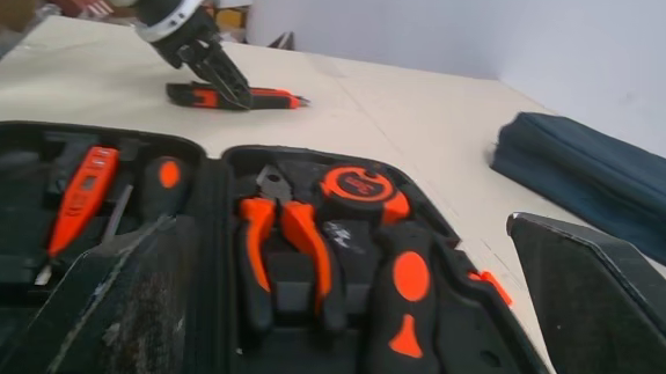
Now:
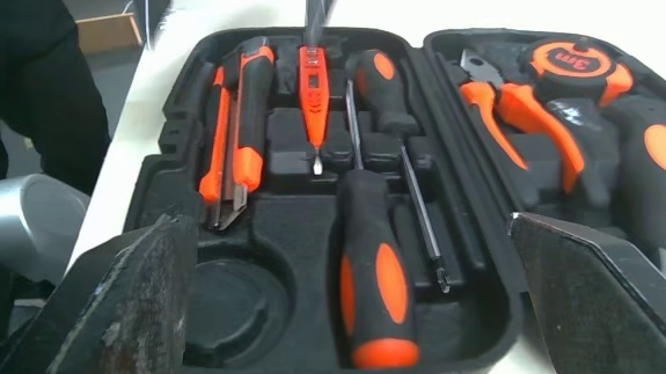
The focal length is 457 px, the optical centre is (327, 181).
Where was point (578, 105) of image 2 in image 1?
[351, 228]
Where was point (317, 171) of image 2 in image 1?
[41, 282]
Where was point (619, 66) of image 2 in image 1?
[399, 193]
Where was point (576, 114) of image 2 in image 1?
[346, 235]
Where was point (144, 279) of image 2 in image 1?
on the gripper
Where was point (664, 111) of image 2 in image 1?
[425, 239]
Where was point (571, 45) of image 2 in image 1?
[363, 170]
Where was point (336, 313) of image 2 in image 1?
out of view
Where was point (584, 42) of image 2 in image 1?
[376, 168]
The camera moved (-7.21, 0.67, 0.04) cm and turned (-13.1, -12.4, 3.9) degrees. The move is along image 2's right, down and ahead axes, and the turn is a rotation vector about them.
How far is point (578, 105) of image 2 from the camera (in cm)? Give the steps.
Match in image 1: (351, 228)
Lens distortion: small
Without the rotation = (351, 228) rotated by (13.1, 12.4, -3.9) degrees = (453, 117)
Disparity in x = 453 - 578 = -125 px
Pixels from centre = 453 - 327 = 126 px
Depth = (focal length * move right - pixels from centre * move ahead) / disparity = (457 * (-7.21) - 126 * 0.04) / (-125) = (-3294.97 - 5.04) / (-125) = -3300.01 / (-125) = 26.4 cm
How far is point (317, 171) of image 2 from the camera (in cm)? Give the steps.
Match in image 1: (41, 282)
Lens distortion: small
Without the rotation = (41, 282) rotated by (13.1, 12.4, -3.9) degrees = (172, 185)
Disparity in x = 172 - 317 = -145 px
Pixels from centre = 172 - 327 = -155 px
Depth = (focal length * move right - pixels from centre * move ahead) / disparity = (457 * (-7.21) - (-155) * 0.04) / (-145) = (-3294.97 - (-6.2)) / (-145) = -3288.77 / (-145) = 22.7 cm
